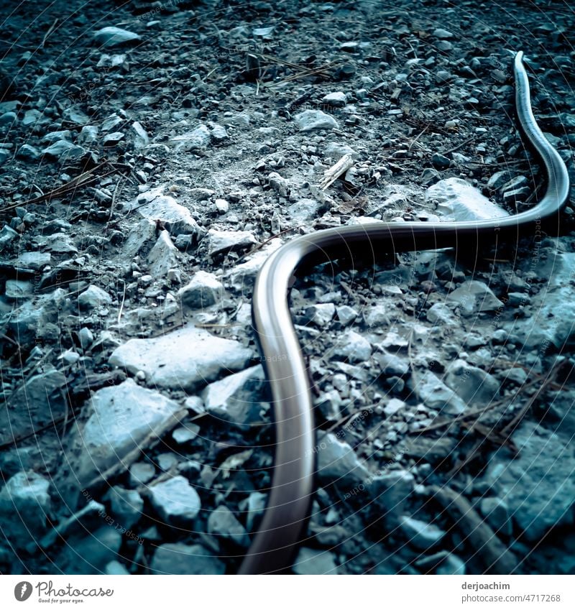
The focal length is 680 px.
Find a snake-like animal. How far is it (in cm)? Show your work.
Location: (290, 353)
Edge pixels: (239, 572), (527, 76)
Apparent span = sqrt((527 - 239)^2 + (572 - 76)^2) = 574 px
True span: about 19.7 cm
Depth = focal length * true span / apparent span = 680 * 19.7 / 574 = 23.3 cm
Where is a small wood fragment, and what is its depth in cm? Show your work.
Location: (336, 170)
Edge pixels: (321, 186), (351, 156)
Apparent span = sqrt((351 - 321)^2 + (186 - 156)^2) = 42 px
True span: about 1.8 cm
Depth = focal length * true span / apparent span = 680 * 1.8 / 42 = 29.1 cm
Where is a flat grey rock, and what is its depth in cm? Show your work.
Location: (181, 358)
Edge pixels: (109, 361), (250, 356)
Apparent span = sqrt((250 - 109)^2 + (361 - 356)^2) = 141 px
True span: about 4.8 cm
Depth = focal length * true span / apparent span = 680 * 4.8 / 141 = 23.1 cm
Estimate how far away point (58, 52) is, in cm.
37.4
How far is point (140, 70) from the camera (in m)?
0.359
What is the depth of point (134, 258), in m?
0.262
